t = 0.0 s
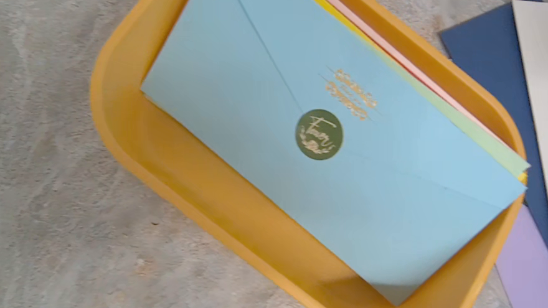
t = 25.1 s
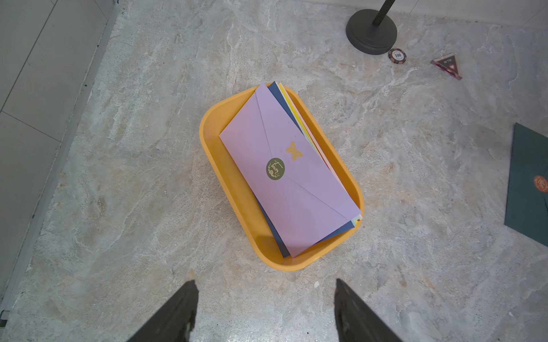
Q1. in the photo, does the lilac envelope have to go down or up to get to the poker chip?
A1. up

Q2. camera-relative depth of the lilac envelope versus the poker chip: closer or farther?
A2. closer

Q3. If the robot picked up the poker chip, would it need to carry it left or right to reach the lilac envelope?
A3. left

